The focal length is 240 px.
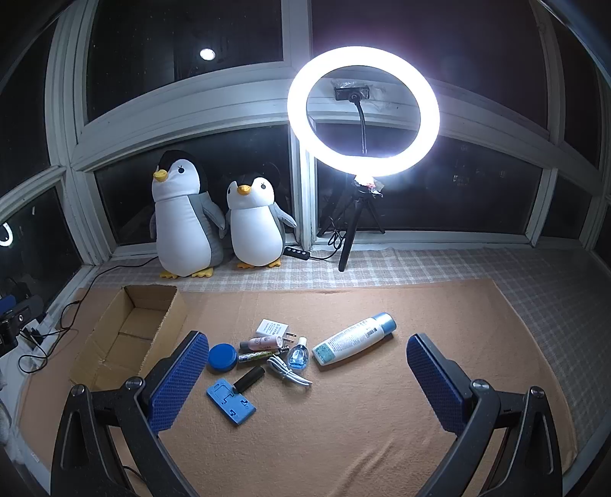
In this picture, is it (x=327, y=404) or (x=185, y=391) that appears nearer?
(x=185, y=391)

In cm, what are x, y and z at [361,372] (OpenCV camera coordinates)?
(8.5, 16.4, 32.9)

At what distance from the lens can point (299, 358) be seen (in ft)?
1.114

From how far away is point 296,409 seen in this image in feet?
0.931

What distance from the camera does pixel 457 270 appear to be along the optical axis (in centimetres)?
52.2

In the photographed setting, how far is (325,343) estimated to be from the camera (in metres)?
0.355

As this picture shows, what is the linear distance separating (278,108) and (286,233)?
13.26 inches

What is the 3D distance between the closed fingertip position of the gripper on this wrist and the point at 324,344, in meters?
0.240

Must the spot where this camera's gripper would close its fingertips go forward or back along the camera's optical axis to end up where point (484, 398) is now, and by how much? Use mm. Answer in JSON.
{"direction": "back", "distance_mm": 77}

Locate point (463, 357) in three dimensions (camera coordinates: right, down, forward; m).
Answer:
(0.275, 0.161, 0.322)

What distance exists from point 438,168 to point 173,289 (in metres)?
0.701

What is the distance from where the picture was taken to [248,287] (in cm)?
50.1

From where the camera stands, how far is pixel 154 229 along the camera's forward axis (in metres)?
0.511

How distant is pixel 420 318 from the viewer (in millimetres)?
407

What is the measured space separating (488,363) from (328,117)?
1.887 feet

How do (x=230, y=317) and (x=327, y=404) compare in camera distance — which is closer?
(x=327, y=404)

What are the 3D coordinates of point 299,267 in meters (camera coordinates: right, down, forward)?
(-0.017, 0.005, 0.552)

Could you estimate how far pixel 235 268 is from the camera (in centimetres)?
56.1

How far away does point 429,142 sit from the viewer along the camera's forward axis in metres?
0.324

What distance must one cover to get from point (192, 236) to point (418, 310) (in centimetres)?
50.7

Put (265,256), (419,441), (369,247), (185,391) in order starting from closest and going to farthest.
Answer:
(185,391), (419,441), (265,256), (369,247)

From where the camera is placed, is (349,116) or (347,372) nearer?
(347,372)

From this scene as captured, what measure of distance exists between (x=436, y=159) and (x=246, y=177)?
1.601ft

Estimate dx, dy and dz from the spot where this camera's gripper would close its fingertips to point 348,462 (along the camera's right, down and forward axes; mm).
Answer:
(52, 211, 87)

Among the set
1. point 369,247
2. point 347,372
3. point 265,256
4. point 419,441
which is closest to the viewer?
point 419,441

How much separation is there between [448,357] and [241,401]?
0.339 m

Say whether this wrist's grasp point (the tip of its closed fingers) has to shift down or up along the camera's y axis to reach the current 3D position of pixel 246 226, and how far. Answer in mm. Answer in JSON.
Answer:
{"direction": "up", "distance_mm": 121}
